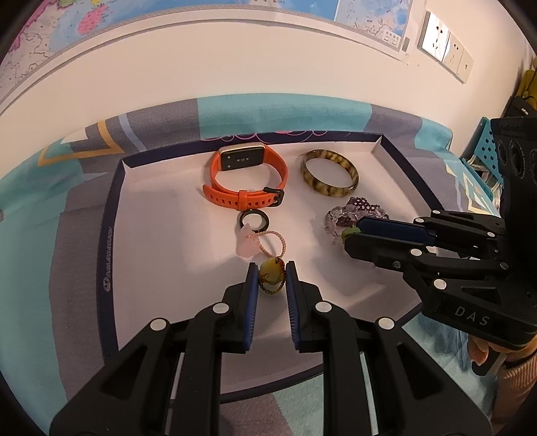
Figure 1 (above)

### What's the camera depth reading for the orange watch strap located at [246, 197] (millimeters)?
Around 150 mm.

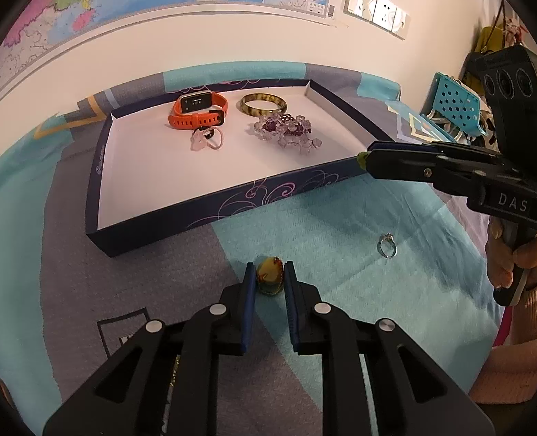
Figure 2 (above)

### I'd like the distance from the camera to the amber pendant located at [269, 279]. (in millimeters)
Around 118 mm.

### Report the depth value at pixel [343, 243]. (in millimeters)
Around 151 mm.

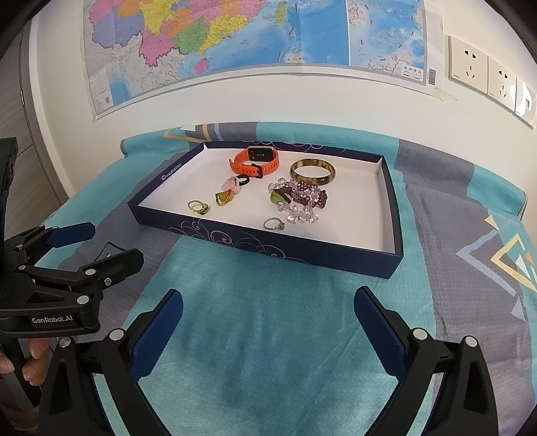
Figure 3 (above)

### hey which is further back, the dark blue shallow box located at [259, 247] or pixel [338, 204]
Pixel [338, 204].

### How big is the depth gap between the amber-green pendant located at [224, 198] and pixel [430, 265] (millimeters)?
Around 88 mm.

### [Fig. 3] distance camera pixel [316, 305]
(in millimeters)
Around 146 mm.

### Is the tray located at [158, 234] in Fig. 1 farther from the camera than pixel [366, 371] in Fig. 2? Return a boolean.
True

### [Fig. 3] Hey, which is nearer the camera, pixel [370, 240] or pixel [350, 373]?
Pixel [350, 373].

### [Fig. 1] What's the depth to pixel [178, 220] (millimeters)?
Around 148 mm.

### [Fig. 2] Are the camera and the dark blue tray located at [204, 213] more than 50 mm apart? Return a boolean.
True

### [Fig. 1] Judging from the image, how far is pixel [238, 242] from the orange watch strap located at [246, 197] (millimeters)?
Around 33 mm.

